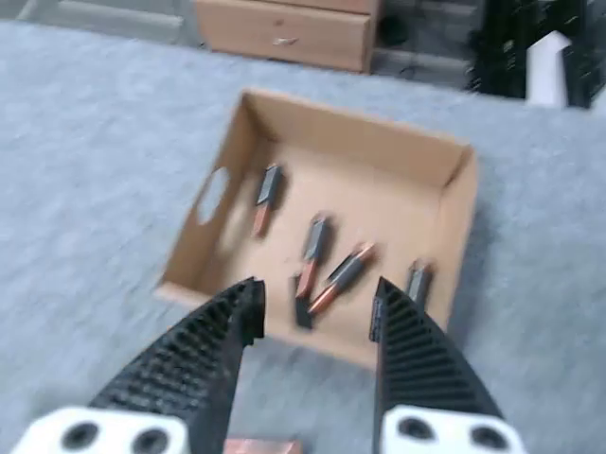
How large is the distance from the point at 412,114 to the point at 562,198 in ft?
0.476

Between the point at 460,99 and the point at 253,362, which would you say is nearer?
the point at 253,362

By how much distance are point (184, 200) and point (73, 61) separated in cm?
21.0

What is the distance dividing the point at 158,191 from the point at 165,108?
88 millimetres

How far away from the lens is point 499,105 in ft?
1.292

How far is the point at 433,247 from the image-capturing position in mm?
337

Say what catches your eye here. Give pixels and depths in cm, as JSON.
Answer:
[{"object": "box", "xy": [218, 190], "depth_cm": 37.9}]

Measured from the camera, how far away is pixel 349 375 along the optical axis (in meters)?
0.324

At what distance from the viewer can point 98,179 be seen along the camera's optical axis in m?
0.396

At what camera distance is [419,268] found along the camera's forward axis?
0.322 metres

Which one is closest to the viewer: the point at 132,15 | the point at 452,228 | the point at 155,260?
the point at 452,228

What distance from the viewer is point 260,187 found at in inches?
14.33

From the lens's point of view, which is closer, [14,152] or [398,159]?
[398,159]

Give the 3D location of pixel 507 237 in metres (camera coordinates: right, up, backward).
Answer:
(0.174, -0.013, -0.355)

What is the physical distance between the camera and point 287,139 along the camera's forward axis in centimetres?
38.9

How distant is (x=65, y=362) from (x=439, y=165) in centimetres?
33.8

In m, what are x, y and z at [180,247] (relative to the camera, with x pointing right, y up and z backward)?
(-0.086, -0.019, -0.317)

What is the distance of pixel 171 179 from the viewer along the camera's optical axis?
390 millimetres
